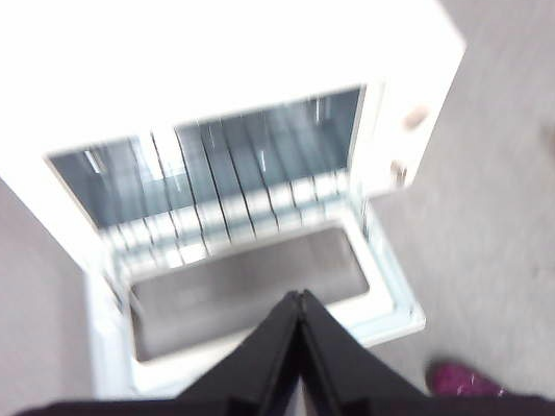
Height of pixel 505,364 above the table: 0 centimetres
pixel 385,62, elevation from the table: 21 centimetres
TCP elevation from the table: 34 centimetres
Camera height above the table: 46 centimetres
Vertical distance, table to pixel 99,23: 20 centimetres
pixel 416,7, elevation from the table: 21 centimetres
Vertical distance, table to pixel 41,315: 0 centimetres
